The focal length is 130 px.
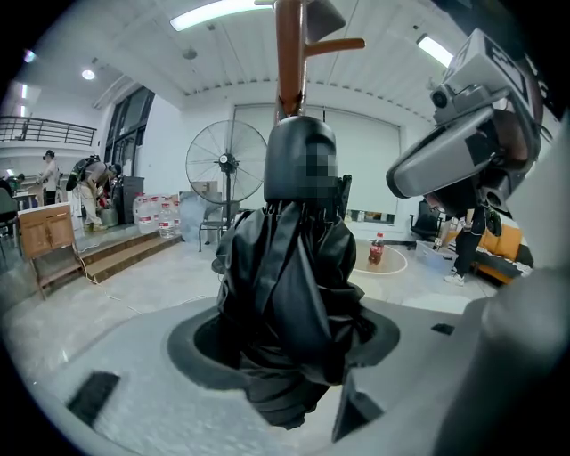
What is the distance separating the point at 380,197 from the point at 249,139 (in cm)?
267.5

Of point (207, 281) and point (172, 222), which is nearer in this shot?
point (207, 281)

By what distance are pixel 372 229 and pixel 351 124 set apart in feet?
6.990

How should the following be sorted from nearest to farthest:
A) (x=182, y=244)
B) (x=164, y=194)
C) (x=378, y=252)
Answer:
(x=378, y=252) < (x=182, y=244) < (x=164, y=194)

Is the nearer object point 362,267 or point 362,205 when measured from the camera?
point 362,267

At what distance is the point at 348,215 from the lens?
2.496m

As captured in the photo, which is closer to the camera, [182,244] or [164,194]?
[182,244]

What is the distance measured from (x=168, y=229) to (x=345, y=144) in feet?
11.218

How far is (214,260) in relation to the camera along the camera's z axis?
137.9 cm

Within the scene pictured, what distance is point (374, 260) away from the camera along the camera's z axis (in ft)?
1.921

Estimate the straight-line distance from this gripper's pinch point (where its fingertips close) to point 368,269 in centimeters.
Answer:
61.2

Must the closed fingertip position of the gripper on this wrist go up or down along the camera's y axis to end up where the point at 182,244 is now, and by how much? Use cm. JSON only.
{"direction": "down", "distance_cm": 23.3}

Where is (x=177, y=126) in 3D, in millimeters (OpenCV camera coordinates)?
(-2211, -2094, 2001)

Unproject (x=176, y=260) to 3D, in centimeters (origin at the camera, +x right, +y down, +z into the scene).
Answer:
(-124.6, 40.7, 131.7)

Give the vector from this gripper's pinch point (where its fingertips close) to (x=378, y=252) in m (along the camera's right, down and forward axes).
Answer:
(0.456, 0.075, 0.451)

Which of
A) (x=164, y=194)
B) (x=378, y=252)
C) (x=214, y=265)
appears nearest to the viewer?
(x=378, y=252)

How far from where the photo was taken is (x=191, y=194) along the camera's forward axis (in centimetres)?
175.3

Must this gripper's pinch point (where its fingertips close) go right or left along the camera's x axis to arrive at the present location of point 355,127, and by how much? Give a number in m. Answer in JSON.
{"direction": "right", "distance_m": 1.434}

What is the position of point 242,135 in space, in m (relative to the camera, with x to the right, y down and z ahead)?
(-0.348, -0.789, 1.019)

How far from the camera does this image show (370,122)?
2043 mm

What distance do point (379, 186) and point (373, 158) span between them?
0.591 m

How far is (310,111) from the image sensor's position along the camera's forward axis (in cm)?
207.8

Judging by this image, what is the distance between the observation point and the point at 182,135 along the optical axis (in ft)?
6.738

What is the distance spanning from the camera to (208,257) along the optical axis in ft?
4.894

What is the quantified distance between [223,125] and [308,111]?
196.3 cm

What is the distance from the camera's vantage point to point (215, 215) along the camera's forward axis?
6.113 feet

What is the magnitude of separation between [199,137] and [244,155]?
1.497 ft
